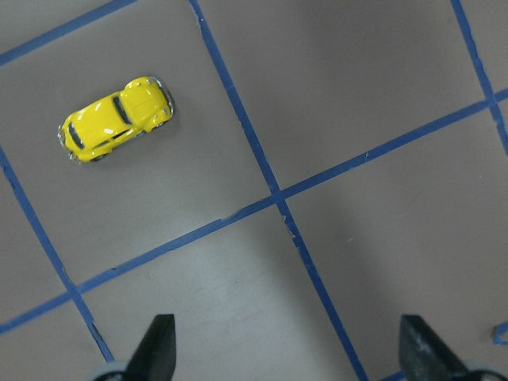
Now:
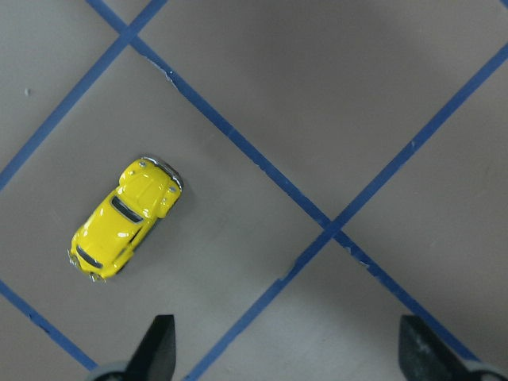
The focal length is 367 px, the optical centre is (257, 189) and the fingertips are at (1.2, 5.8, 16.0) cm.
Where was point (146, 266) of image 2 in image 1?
[117, 166]
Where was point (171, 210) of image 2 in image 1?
[156, 129]
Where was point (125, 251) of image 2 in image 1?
[106, 143]
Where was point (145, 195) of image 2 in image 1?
[141, 106]
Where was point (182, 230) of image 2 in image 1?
[158, 149]
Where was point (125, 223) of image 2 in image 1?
[115, 121]
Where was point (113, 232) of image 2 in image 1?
[102, 126]
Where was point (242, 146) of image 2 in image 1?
[233, 103]
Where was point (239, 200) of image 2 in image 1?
[213, 143]
